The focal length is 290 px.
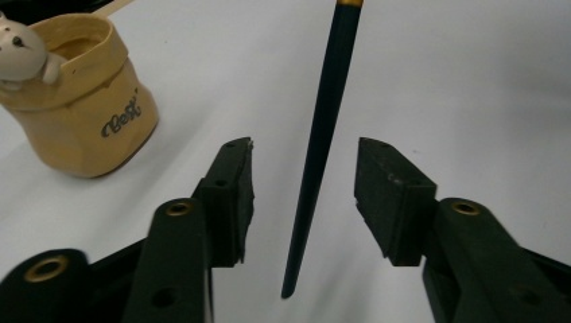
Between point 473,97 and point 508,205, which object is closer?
point 508,205

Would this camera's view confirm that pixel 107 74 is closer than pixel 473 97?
Yes

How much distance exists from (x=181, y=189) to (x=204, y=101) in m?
0.090

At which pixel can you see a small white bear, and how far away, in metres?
(16, 54), 0.132 metres

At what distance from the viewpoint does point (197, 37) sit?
12.81 inches

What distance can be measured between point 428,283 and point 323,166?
0.041 meters

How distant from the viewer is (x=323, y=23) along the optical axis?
0.328 metres

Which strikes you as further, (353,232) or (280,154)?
(280,154)

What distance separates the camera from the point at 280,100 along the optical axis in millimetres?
246

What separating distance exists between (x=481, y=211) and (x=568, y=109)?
0.230 metres

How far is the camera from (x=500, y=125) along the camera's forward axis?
213mm

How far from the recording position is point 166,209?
0.074 meters

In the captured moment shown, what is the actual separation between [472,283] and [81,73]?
7.73 inches

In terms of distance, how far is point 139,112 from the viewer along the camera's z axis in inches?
8.02

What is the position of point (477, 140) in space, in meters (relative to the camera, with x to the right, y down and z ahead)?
(0.136, -0.015, 0.205)

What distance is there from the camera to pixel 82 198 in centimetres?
19.2

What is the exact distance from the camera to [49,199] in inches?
7.62

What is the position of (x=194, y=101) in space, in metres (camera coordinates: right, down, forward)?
(-0.078, -0.052, 0.251)
